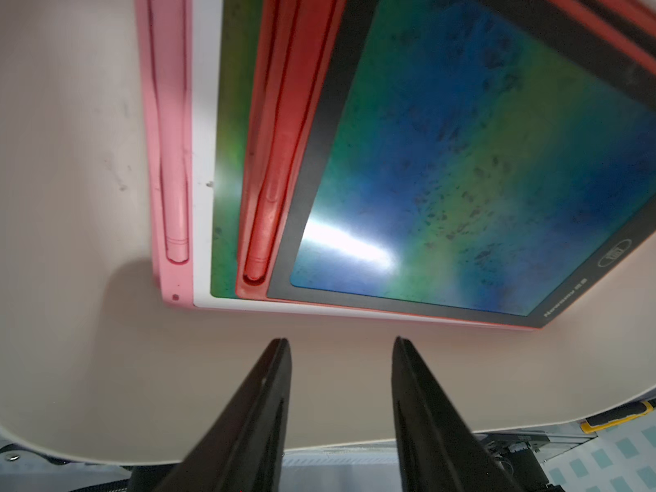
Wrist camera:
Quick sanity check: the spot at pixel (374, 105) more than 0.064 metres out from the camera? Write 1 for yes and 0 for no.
1
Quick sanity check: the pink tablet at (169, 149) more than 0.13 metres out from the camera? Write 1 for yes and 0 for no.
0
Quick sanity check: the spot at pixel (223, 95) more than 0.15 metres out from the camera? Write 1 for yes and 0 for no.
0
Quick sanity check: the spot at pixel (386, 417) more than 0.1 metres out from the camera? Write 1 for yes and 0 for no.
1
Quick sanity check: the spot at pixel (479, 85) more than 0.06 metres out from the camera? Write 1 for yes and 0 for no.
1
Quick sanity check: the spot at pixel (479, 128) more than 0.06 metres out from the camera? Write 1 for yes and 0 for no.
1
